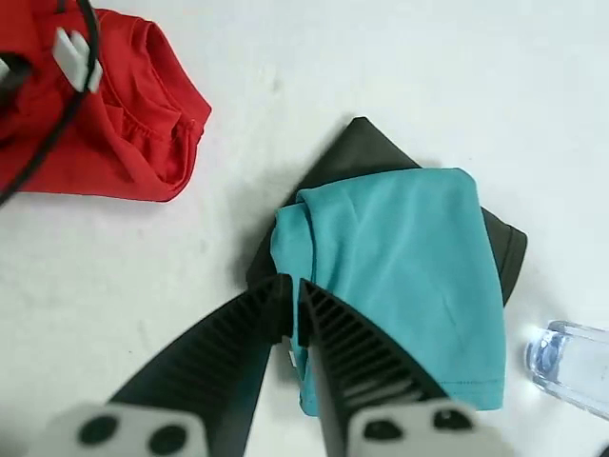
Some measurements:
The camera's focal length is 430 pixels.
Let me know the depth of the folded black shirt at (366, 143). [centimeters]
29.8 cm.
Estimate depth: the folded teal shirt at (400, 256). [centimeters]
27.4 cm.
How much is the distance from the folded teal shirt at (400, 256) to the folded black shirt at (366, 143) in centimeters?
8.3 cm.
Is the point at (503, 261) out past 60 cm from the camera? True or false?
False.
Say whether the point at (281, 140) is located less than 18 cm from the camera that shot this. True or false?
False.
